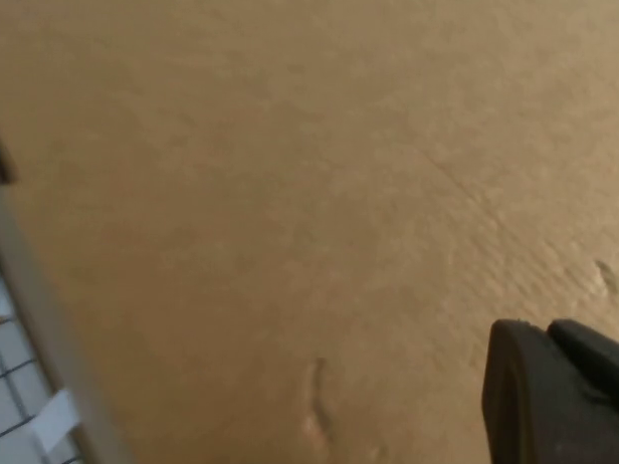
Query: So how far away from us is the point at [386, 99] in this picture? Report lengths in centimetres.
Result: About 21.4 centimetres
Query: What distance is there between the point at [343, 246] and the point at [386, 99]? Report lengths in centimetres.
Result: About 6.8 centimetres
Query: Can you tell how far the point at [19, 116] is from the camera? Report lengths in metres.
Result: About 0.188 metres
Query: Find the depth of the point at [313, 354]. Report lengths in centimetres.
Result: About 14.9 centimetres
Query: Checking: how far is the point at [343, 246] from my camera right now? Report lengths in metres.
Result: About 0.171 metres
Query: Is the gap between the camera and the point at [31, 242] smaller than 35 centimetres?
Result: Yes
